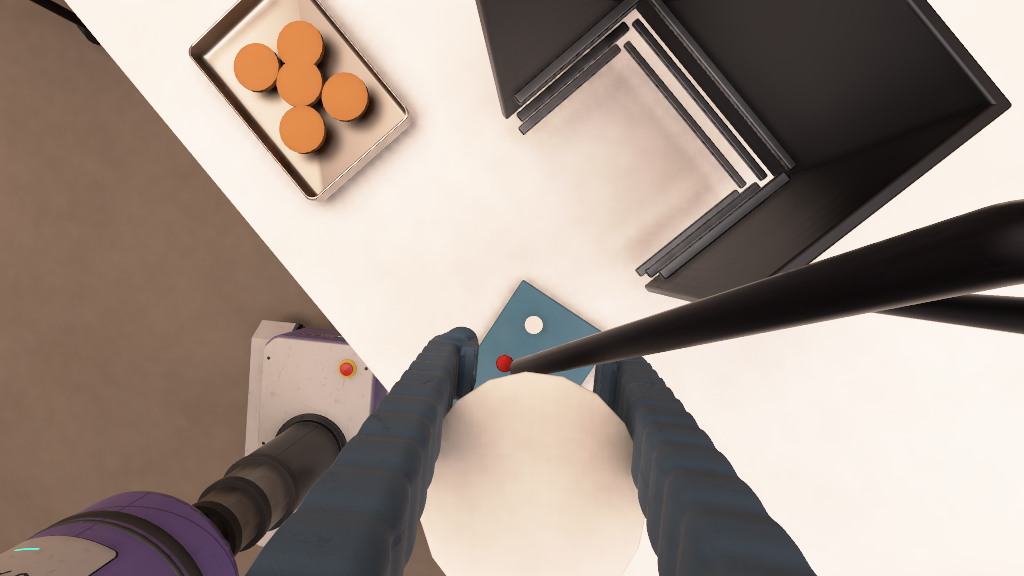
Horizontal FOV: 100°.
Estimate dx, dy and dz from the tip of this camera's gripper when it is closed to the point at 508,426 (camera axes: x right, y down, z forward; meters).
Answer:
(-0.018, 0.005, -0.105)

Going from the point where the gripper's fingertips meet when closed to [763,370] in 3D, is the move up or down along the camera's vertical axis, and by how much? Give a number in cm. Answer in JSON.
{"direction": "down", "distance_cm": 3.5}

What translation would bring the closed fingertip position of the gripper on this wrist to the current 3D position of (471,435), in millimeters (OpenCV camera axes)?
(-34, 9, -106)

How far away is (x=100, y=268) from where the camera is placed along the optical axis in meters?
1.38

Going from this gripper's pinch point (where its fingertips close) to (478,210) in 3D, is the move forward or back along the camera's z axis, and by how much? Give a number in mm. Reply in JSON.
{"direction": "forward", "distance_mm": 192}

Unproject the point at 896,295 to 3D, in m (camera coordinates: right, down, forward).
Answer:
(0.075, 0.001, 0.084)

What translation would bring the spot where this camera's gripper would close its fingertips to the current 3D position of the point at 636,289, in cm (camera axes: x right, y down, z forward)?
(12.3, -5.5, 18.6)

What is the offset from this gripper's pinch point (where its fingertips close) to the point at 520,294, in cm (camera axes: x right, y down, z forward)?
(-0.7, -5.0, 18.2)

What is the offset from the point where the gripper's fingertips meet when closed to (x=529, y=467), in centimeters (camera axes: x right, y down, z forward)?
(-0.9, 2.1, -11.0)

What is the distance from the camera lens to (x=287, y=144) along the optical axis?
0.48 m

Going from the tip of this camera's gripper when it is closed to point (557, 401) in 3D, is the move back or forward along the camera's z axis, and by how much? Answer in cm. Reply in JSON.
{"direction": "back", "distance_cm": 10.3}

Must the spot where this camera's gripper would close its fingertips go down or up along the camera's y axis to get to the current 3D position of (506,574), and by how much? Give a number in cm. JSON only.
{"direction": "down", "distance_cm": 6.1}

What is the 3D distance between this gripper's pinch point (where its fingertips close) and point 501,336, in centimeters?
18.8

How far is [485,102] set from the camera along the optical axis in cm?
48.2

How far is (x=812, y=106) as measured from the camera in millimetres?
302

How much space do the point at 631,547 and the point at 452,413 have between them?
9.3 centimetres

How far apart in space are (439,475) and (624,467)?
8.0cm

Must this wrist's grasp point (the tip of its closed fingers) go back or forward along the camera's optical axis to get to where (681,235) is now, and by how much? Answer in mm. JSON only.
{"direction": "forward", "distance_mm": 145}

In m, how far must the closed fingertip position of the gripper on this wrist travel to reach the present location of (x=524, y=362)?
0.03

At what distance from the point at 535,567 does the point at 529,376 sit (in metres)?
0.08
